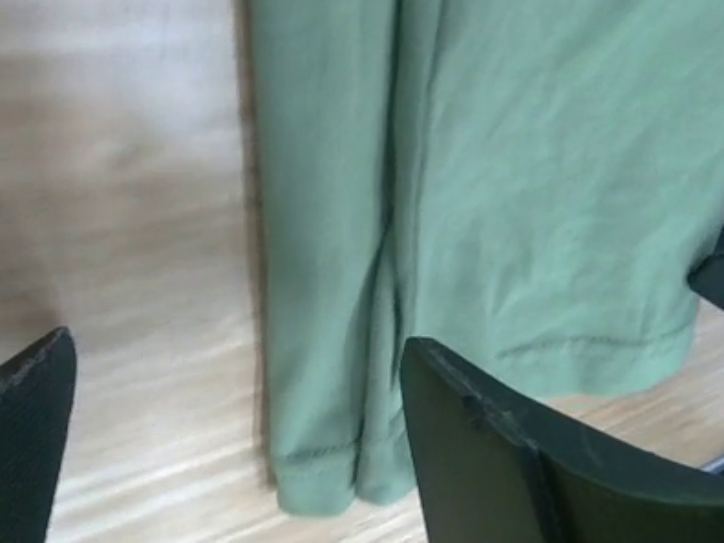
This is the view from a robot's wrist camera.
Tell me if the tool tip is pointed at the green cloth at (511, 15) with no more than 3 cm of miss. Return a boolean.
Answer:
false
